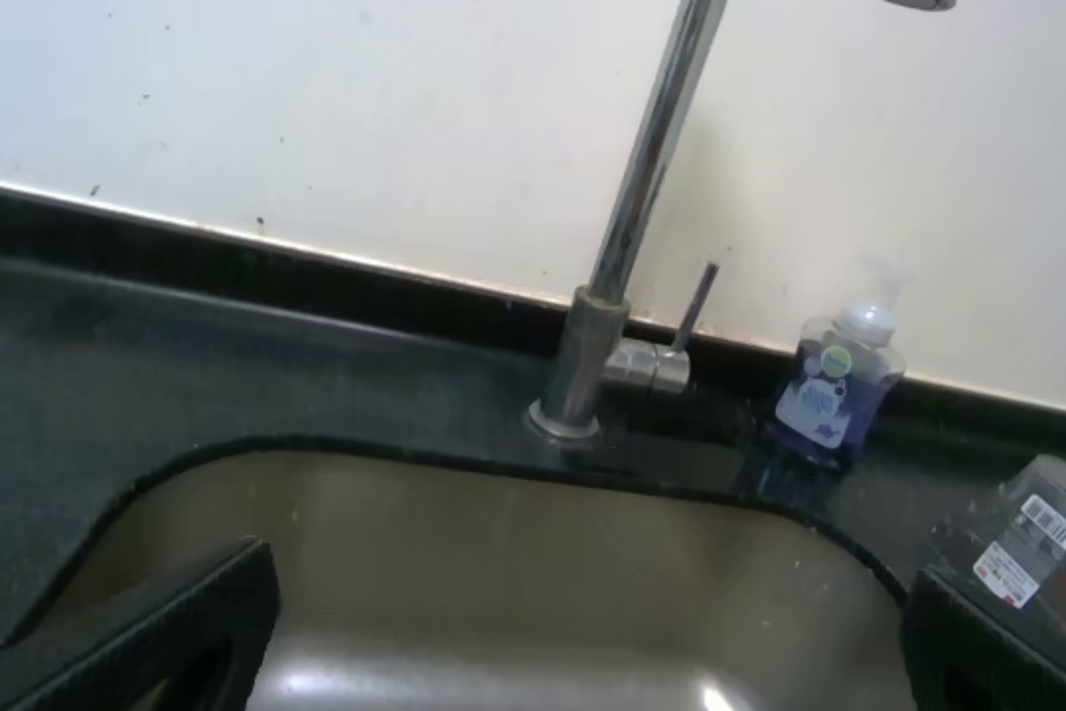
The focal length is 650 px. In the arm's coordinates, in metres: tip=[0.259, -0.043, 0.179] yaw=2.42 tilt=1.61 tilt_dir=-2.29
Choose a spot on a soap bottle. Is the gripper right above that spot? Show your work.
Soap bottle: pixel (839, 397)
Where the gripper would land: below the picture
Gap right in the picture ≈ 0.214 m
Gap up in the picture ≈ 0.343 m
Picture right, in the arm's axes = (cos(yaw), sin(yaw)) = (cos(2.42), sin(2.42)) = (-0.751, 0.661)
Picture up, in the arm's axes = (-sin(yaw), cos(yaw)) = (-0.661, -0.751)
Move = gap right × picture right + gap up × picture up = 0.214 × (-0.751, 0.661) + 0.343 × (-0.661, -0.751) = (-0.387, -0.116) m
Target = tip + move = (0.259, -0.043) + (-0.387, -0.116) = (-0.128, -0.159) m
Length of the move = √((-0.387)² + (-0.116)²) = 0.404 m
Lined up (within 0.02 m)? 0.404 ≥ 0.02, so no
